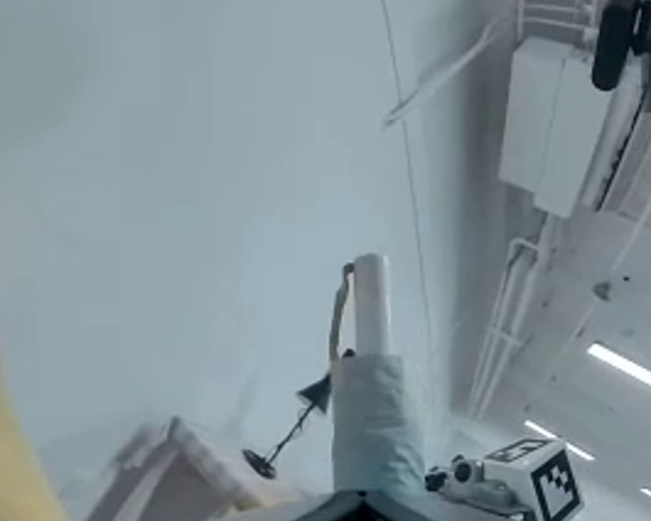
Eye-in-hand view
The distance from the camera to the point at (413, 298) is 8.3 feet.
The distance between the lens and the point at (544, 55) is 5.2 feet.
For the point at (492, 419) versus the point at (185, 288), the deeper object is the point at (492, 419).
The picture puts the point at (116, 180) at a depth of 2.6 feet.
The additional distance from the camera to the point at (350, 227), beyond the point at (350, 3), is 1.6 feet.
